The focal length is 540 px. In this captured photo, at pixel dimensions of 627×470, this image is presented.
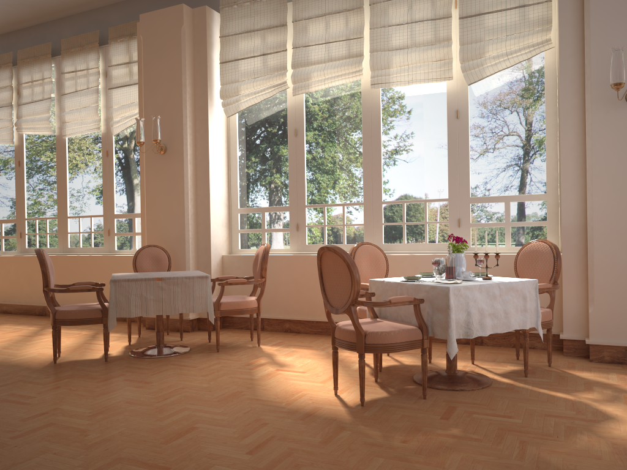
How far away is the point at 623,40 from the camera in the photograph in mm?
3956

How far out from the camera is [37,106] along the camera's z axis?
731 cm

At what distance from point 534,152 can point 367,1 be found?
7.22ft

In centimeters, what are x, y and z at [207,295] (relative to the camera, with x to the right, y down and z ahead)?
(-87, 44, 450)

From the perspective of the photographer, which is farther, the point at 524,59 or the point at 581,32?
the point at 524,59

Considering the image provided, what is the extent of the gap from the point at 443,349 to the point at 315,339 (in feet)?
4.06

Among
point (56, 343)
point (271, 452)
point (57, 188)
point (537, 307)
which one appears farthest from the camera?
point (57, 188)

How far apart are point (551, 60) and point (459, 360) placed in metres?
2.65

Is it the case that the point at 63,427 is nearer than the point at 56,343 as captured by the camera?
Yes

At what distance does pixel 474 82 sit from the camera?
4.71 m

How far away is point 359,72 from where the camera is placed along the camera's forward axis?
16.9ft

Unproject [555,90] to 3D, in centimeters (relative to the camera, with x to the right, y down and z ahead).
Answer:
(206, -128, 461)

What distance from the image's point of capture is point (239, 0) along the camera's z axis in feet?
18.9

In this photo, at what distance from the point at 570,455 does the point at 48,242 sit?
691 centimetres

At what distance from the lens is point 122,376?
391cm

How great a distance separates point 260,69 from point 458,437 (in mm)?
4253

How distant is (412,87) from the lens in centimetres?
515

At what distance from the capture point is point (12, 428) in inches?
112

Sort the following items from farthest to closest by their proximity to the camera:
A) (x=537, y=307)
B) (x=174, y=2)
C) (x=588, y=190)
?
(x=174, y=2)
(x=588, y=190)
(x=537, y=307)

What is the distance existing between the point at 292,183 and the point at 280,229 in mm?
501

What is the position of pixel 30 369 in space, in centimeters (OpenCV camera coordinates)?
(-216, 98, 415)

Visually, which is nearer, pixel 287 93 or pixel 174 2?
pixel 287 93

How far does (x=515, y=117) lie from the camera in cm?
476
